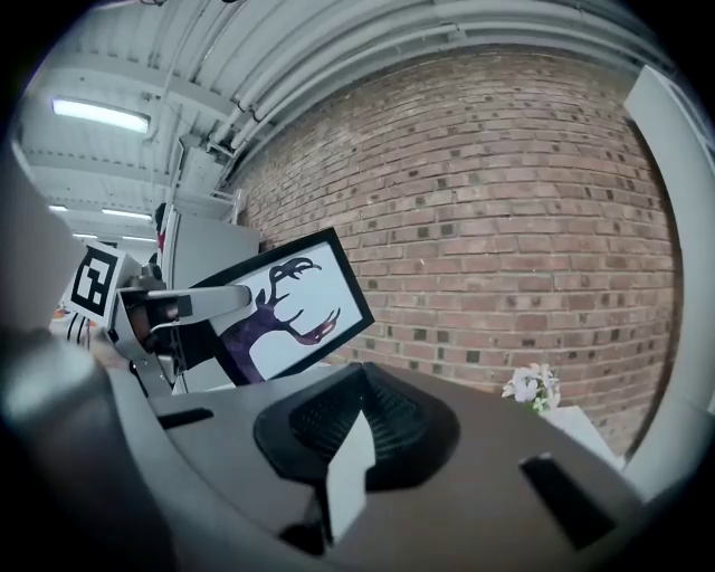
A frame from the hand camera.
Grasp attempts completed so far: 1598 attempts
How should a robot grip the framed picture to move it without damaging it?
Hold it firmly by the edges of its frame and avoid pressing on the picture surface.
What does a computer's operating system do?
It manages the hardware and lets other programs run and share the computer's resources.
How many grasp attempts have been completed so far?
1598 attempts
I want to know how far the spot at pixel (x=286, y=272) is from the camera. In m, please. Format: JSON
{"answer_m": 0.187}
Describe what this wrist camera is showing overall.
A fisheye view shows an indoor space with a brick wall, white pipes overhead and bright ceiling lights. A black-framed picture of a dark antlered animal is tilted near a robotic-looking device with a black-and-white square marker. Pale flowers stand near the wall on the right.
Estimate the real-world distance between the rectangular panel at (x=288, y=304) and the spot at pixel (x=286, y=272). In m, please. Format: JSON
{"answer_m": 0.038}
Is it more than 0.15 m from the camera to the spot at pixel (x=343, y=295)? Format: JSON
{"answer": true}
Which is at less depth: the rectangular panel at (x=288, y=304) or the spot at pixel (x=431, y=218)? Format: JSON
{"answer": "rectangular panel at (x=288, y=304)"}
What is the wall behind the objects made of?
The wall is made of reddish-brown bricks.
